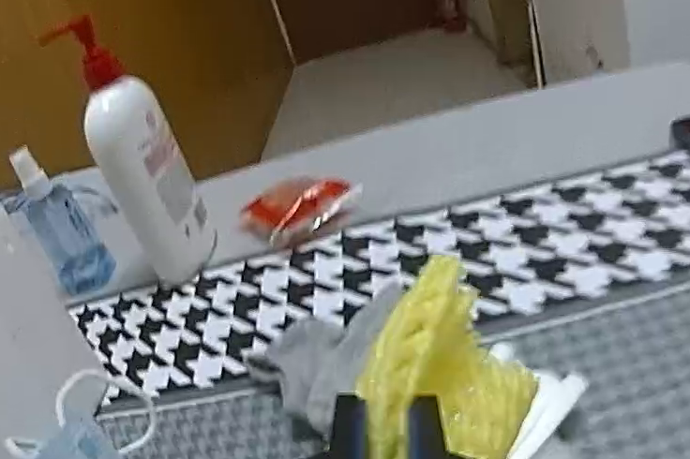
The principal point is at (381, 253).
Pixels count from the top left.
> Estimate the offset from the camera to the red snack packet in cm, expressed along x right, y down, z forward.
(-5.8, -3.8, 38.7)
